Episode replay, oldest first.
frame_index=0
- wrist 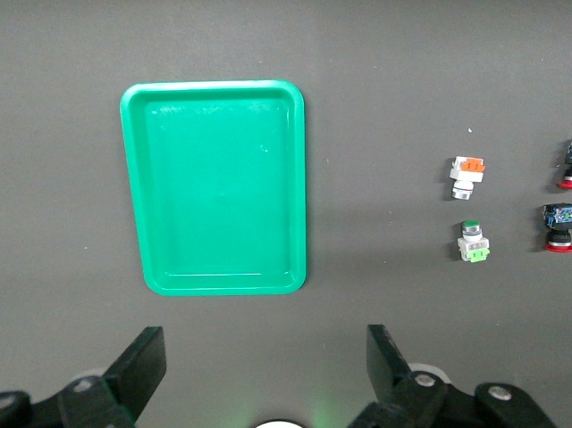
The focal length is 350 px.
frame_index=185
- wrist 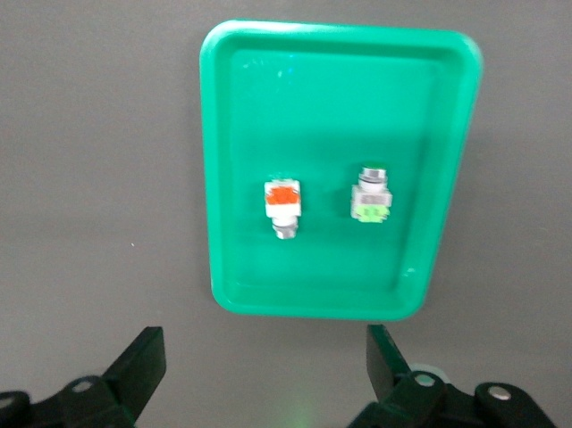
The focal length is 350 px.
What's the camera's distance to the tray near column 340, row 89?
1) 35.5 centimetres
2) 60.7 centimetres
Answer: 1
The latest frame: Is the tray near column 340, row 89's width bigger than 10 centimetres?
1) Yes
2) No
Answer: 1
